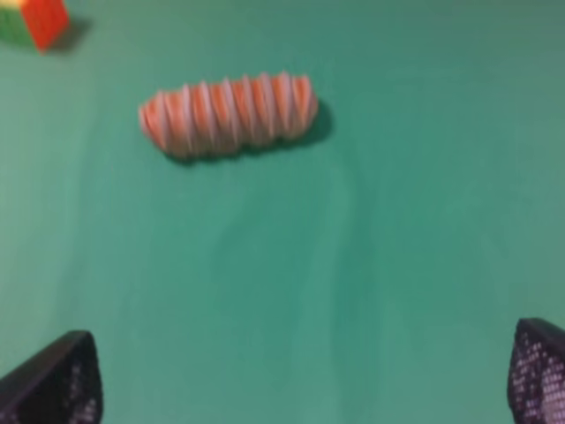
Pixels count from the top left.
* **length estimate for the orange roll:** 14.3 centimetres
* **width across the orange roll:** 5.7 centimetres
* **camera-to-orange roll distance:** 42.3 centimetres
